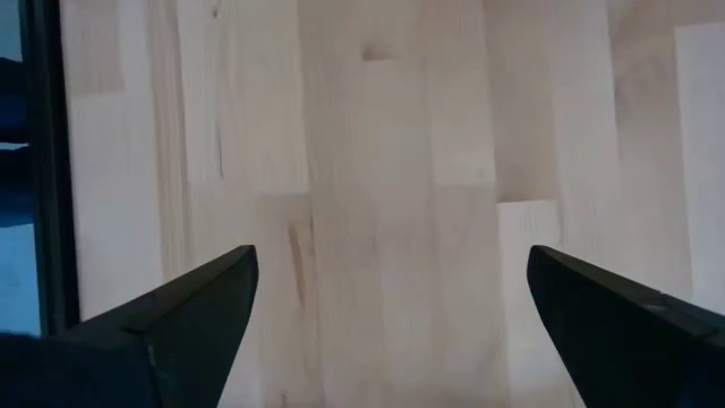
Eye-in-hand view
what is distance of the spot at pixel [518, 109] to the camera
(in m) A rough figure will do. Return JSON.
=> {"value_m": 0.28}
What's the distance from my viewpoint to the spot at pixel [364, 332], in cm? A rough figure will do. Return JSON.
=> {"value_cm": 28}
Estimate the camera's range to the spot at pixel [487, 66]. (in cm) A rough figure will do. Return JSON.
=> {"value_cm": 28}
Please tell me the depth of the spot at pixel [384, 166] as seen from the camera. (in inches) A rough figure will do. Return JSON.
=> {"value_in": 11}
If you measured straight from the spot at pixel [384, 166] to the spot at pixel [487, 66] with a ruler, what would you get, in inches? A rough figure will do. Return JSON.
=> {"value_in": 4}
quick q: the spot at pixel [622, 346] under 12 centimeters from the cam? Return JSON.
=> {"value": true}
